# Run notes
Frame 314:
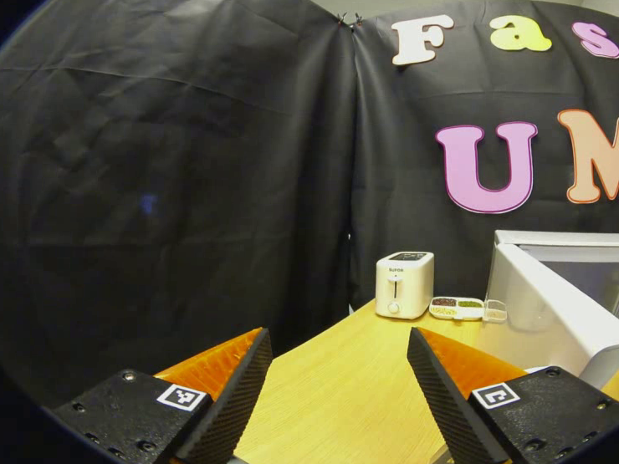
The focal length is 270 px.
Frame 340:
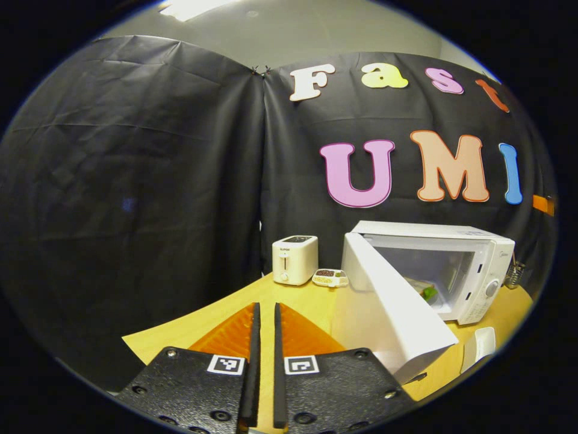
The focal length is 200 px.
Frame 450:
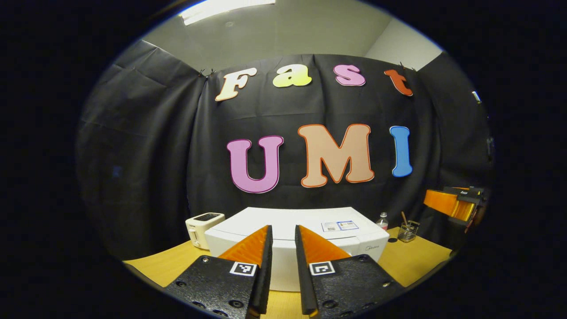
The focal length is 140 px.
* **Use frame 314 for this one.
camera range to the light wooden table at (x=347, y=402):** 12 inches
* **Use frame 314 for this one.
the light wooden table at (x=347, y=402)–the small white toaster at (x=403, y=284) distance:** 14 inches
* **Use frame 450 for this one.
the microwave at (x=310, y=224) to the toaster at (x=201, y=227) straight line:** 17 inches
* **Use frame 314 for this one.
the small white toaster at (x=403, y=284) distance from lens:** 23 inches
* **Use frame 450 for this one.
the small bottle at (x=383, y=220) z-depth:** 17 inches
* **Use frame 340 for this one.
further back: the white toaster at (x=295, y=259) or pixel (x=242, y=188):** Pixel (x=242, y=188)
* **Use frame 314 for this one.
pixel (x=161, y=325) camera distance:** 18 inches
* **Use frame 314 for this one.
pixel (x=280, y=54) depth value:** 24 inches
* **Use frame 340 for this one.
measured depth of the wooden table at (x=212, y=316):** 15 inches
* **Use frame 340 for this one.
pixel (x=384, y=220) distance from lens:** 26 inches
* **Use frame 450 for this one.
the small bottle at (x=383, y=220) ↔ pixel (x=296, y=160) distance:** 19 inches
